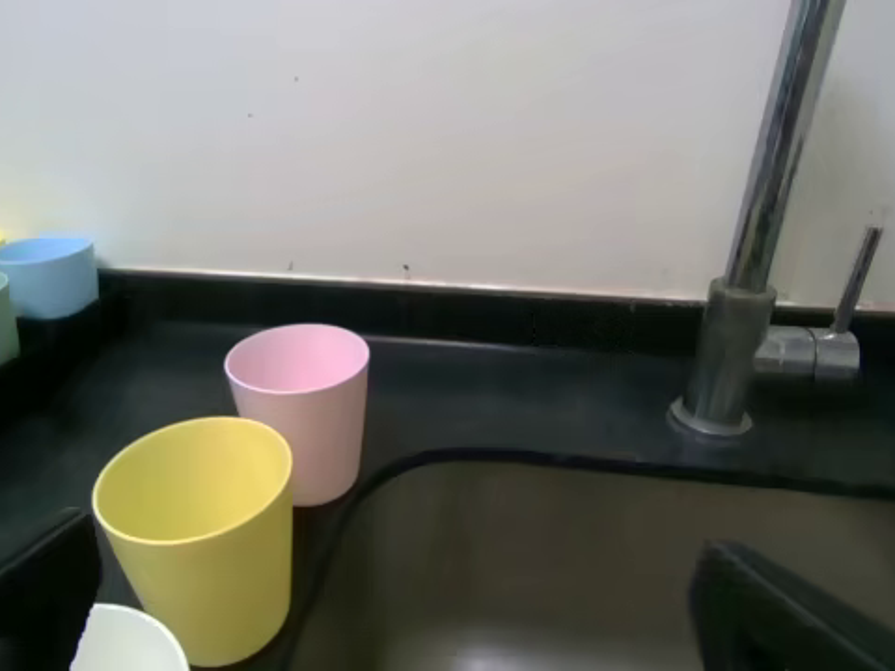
Which way, and how far, should the hand shift sideways to be centered on the faucet located at (746, 347)? Answer: 20.0 centimeters right, more or less.
In the direction the gripper is pointing, how far off is the yellow cup located at (192, 500)? Answer: It's 13.3 centimeters.
Determine the axial distance between the fingertips and the pink cup located at (295, 366). Answer: About 22.6 centimeters.
36 centimeters forward along the gripper axis — would that still leave it short of the faucet located at (746, 347)? True or false? Answer: false
In the left-right direction, how far is the pink cup located at (295, 366) from the fingers? Answer: 6.1 centimeters left, roughly.
Is the yellow cup located at (192, 500) located on the left relative to the gripper in this image? True or false? Answer: true
